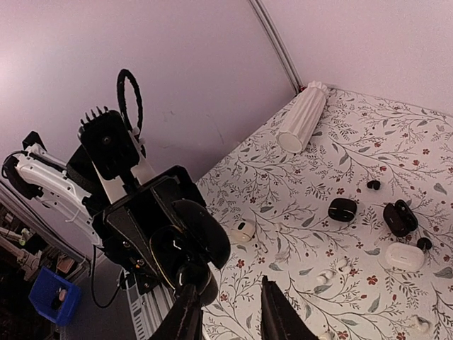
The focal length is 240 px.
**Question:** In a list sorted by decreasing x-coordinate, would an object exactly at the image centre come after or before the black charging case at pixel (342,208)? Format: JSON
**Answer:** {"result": "after"}

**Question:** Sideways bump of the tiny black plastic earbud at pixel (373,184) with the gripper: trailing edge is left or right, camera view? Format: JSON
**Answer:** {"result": "left"}

